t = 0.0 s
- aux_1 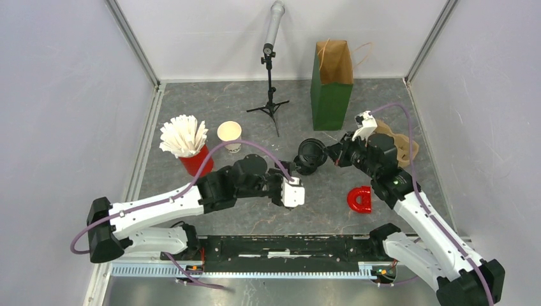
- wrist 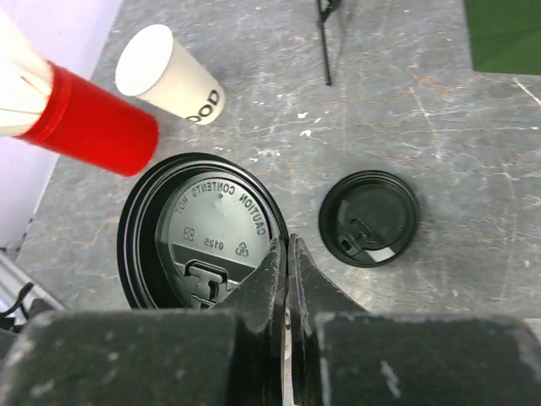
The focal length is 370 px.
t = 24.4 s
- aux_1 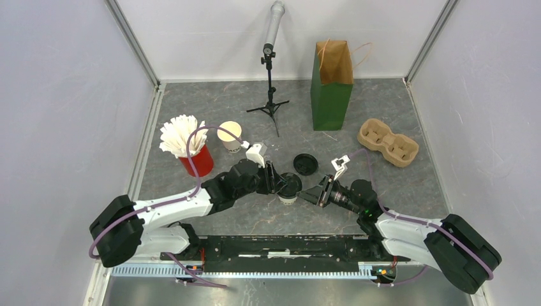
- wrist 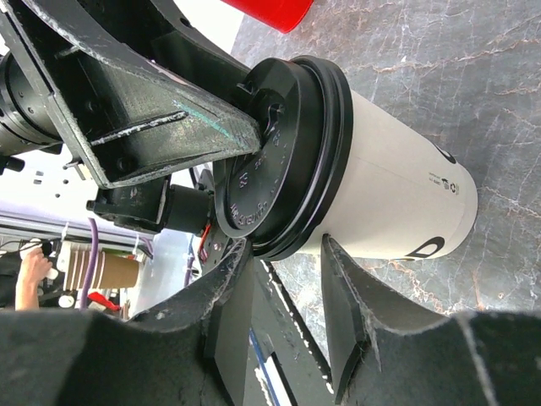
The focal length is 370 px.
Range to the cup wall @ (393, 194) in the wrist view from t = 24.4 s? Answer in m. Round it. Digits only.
0.14
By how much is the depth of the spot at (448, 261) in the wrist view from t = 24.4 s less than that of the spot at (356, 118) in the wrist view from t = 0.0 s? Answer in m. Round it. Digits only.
0.19
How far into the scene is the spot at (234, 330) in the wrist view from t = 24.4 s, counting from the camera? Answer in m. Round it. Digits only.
0.09
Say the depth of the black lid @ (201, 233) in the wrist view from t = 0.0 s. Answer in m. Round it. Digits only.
0.18
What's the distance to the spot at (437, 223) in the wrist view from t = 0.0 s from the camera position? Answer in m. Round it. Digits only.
0.31
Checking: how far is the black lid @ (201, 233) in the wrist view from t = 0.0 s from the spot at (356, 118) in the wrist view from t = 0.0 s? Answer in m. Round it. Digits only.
0.26
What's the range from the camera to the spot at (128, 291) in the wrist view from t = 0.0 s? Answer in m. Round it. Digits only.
0.18
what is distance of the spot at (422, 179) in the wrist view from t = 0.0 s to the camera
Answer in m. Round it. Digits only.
0.33
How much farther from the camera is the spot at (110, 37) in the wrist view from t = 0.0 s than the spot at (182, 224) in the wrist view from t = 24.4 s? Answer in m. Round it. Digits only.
0.21
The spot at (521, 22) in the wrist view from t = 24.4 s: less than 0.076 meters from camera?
No
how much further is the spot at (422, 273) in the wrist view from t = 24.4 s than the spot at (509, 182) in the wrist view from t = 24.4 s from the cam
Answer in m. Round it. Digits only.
0.03
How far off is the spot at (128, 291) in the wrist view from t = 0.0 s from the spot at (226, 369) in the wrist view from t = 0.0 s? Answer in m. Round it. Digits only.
0.16
